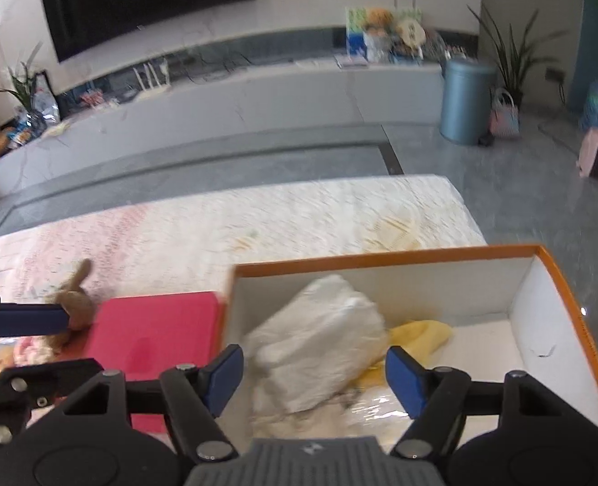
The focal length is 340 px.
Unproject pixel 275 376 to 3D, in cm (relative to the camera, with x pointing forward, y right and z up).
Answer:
(26.9, -2.1, -11.1)

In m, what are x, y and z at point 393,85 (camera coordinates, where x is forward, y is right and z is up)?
(1.495, 0.447, 0.782)

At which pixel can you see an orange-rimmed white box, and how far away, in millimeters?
(543, 319), 257 millimeters

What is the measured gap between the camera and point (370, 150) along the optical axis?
1.48 meters

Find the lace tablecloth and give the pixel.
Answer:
[321,219]

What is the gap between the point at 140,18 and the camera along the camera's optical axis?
1.38 m

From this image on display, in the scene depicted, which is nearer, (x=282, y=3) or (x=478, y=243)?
(x=478, y=243)

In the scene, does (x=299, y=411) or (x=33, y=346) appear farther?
(x=33, y=346)

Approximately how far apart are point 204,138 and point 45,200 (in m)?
1.12

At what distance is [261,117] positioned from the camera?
5.432ft

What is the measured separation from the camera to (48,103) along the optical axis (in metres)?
1.70

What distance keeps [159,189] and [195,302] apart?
1.37m

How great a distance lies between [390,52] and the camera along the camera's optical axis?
1.50 meters

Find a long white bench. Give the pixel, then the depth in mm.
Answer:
(230, 106), 1618 mm

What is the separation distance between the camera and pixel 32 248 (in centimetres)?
56.6

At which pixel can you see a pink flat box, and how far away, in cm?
(158, 333), 24.2 cm

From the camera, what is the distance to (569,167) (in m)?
1.28

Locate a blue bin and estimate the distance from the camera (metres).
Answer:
(464,101), 1.321 metres

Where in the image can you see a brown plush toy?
[76,301]

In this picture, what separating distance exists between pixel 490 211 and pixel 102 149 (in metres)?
2.04

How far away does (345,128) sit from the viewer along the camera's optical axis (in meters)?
1.66

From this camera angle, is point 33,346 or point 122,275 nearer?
point 33,346

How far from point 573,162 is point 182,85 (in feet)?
6.87
